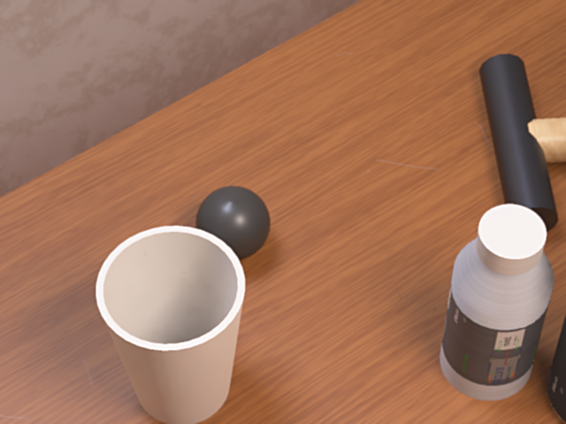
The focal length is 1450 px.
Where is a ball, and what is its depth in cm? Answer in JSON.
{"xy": [235, 219], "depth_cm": 74.8}
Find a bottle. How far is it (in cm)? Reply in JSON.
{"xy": [497, 306], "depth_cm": 66.0}
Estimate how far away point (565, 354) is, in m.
0.68
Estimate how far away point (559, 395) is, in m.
0.70
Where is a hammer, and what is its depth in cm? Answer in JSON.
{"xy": [521, 137], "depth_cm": 79.2}
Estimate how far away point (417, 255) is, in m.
0.78
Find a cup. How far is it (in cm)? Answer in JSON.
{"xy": [171, 308], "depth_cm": 72.0}
